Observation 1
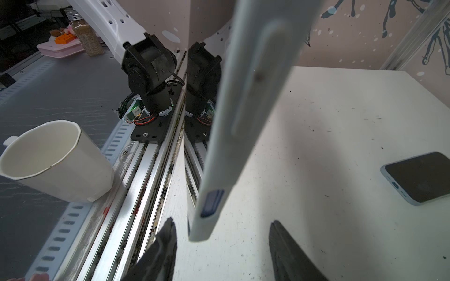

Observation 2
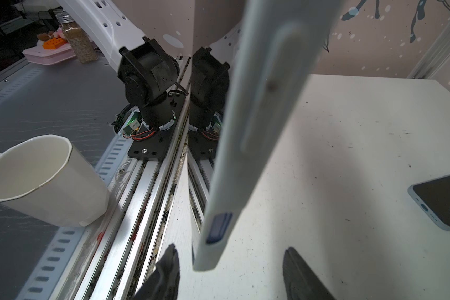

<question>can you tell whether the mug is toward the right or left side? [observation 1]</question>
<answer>left</answer>
